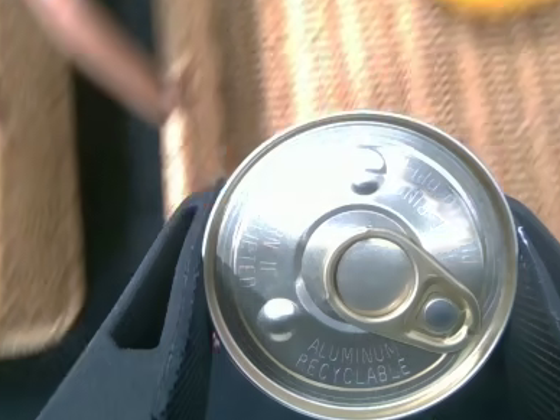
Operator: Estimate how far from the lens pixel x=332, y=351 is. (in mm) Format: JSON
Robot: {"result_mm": 100}
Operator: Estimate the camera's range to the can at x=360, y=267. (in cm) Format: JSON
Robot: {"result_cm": 10.0}
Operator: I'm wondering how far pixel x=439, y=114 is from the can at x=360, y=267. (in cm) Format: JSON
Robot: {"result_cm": 16.3}
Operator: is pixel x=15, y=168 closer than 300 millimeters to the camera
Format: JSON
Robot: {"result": true}
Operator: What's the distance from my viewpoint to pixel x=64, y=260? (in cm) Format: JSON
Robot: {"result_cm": 23.3}
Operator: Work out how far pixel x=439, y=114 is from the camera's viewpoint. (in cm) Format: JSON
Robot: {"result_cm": 23.6}
